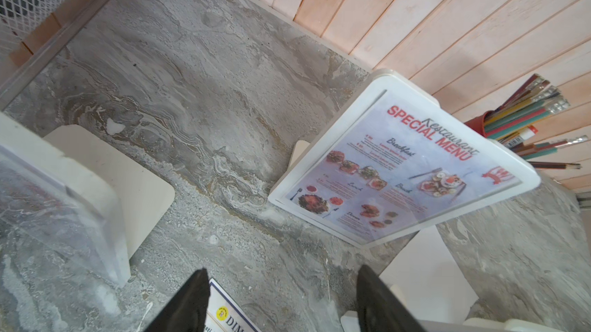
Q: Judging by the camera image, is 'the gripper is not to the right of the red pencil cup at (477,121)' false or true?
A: true
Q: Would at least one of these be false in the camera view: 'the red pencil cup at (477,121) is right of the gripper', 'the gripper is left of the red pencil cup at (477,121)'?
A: no
